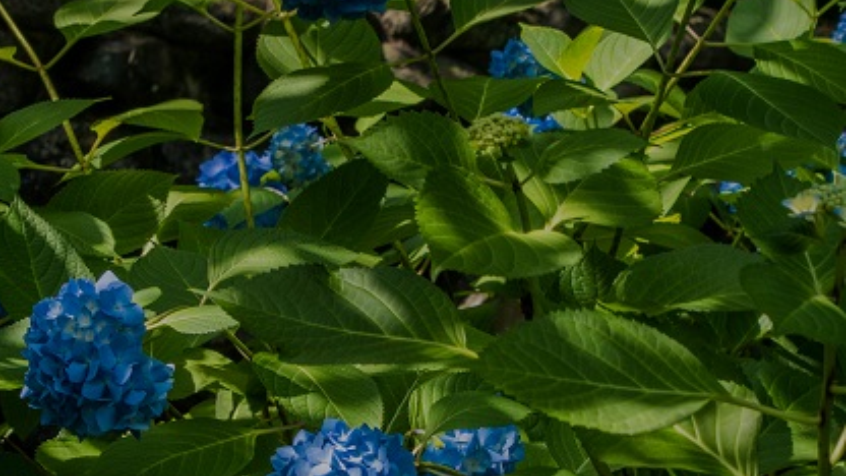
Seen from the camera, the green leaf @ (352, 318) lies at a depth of 2.1 m.
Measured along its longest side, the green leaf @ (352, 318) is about 0.2 m.
